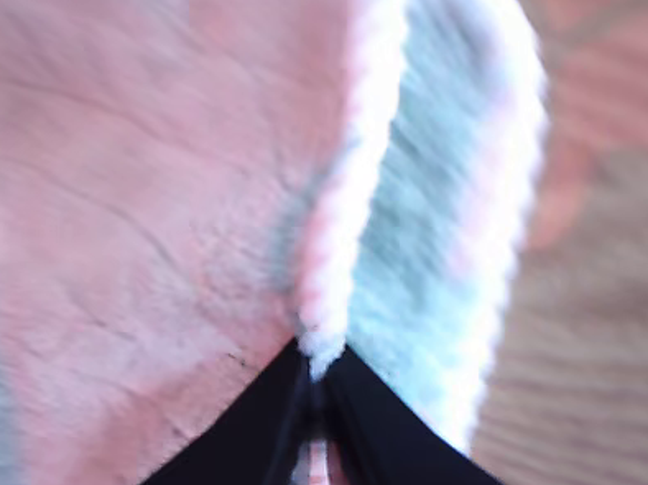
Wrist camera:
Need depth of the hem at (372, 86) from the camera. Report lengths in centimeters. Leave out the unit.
14.2

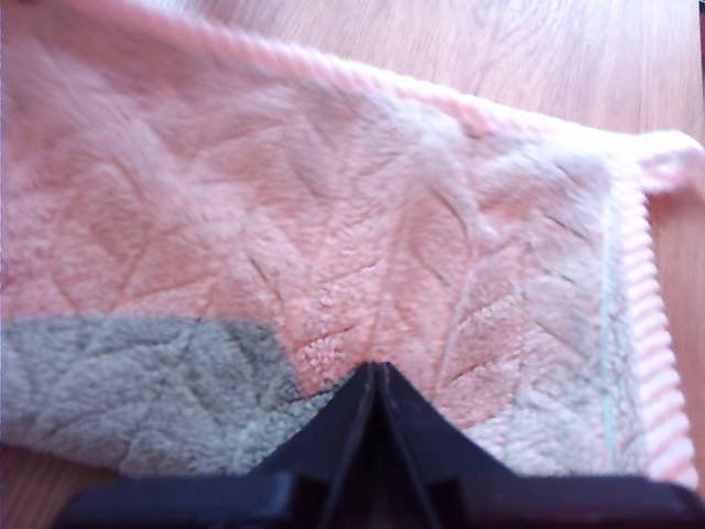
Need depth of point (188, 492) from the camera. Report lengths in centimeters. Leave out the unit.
5.6

